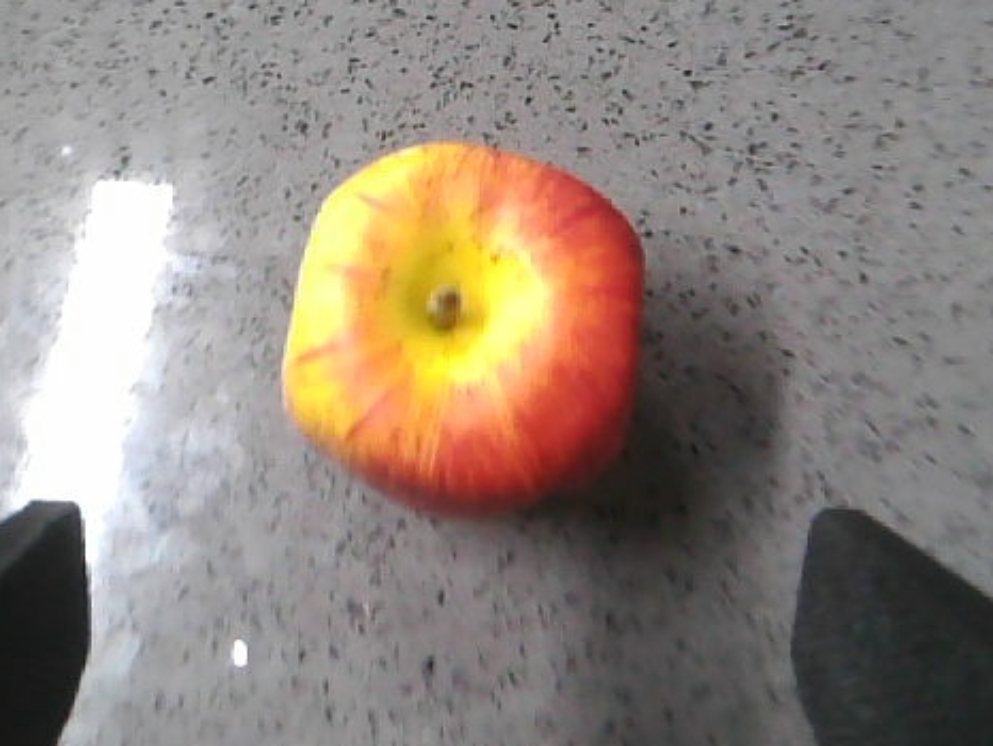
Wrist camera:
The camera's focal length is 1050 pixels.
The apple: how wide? 6.0 cm
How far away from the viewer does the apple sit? 18.0 cm
